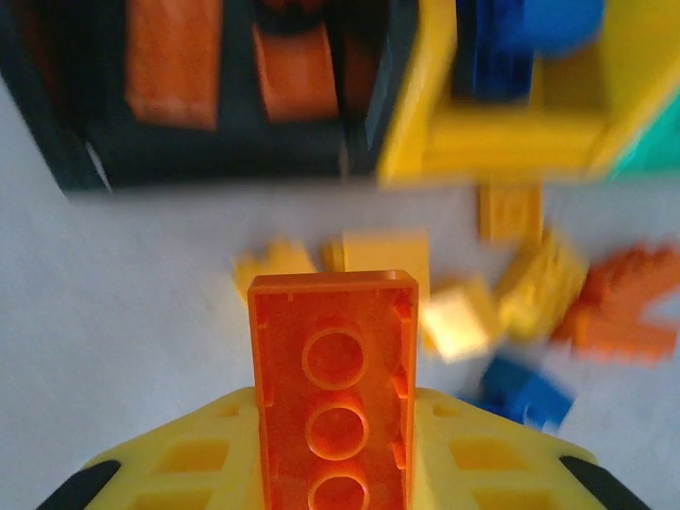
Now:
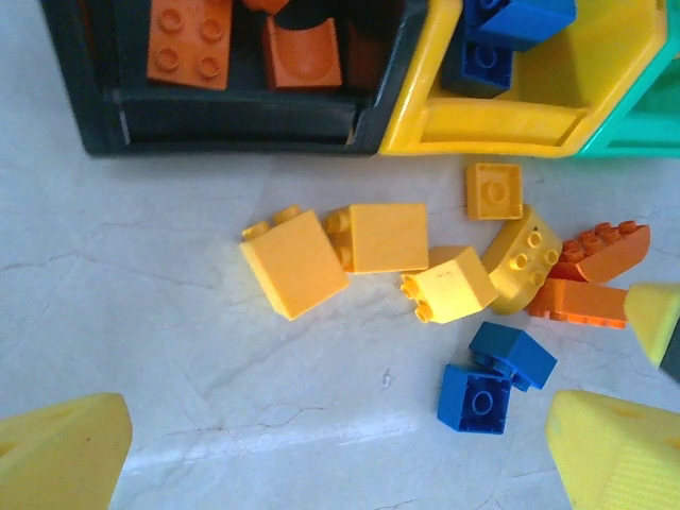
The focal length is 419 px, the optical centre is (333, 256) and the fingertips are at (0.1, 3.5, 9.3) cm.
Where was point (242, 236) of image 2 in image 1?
[235, 268]
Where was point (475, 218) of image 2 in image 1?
[487, 243]
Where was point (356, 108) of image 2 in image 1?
[345, 134]
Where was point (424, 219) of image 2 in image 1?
[426, 250]
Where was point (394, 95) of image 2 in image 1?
[388, 117]
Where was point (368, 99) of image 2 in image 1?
[358, 123]
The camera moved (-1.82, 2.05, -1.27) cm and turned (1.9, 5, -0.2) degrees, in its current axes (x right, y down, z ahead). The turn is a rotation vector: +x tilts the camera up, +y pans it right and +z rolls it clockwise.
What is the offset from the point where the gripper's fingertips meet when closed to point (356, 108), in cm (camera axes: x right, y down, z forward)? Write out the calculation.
Same point in image 1: (345, 134)
Lens distortion: small
Without the rotation = (345, 134) rotated by (-1.9, -5, 0.2) degrees = (309, 149)
Disparity in x = 309 - 356 = -47 px
Pixels from centre = 309 - 333 = -24 px
Depth = (focal length · move right - pixels from centre · move ahead) / disparity = (419 · (-1.82) - (-24) · (-1.27)) / (-47) = (-762.58 - 30.48) / (-47) = -793.06 / (-47) = 16.9 cm
Right of the camera = (x - centre x) · depth / focal length = (356 - 333) · 16.9 / 419 = 0.9 cm
Down from the camera = (y - centre y) · depth / focal length = (108 - 256) · 16.9 / 419 = -6.0 cm
From the fingertips = (right, down, depth) - fingertips = (0.9, -6.0, 16.9) - (0.1, 3.5, 9.3) = (0.8, -9.5, 7.6) cm
Between the fingers? no
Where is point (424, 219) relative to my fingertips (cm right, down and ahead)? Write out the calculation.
Same point in image 1: (426, 250)
Lens distortion: small
Without the rotation = (426, 250) rotated by (-1.9, -5, 0.2) degrees = (388, 264)
Disparity in y = 264 - 219 = 45 px
Pixels from centre = 264 - 256 = 8 px
Depth = (focal length · move down - pixels from centre · move ahead) / disparity = (419 · 2.05 - 8 · (-1.27)) / 45 = (858.95 - (-10.16)) / 45 = 869.11 / 45 = 19.3 cm
Right of the camera = (x - centre x) · depth / focal length = (424 - 333) · 19.3 / 419 = 4.2 cm
Down from the camera = (y - centre y) · depth / focal length = (219 - 256) · 19.3 / 419 = -1.7 cm
From the fingertips = (right, down, depth) - fingertips = (4.2, -1.7, 19.3) - (0.1, 3.5, 9.3) = (4.1, -5.2, 10.0) cm
Between the fingers? no
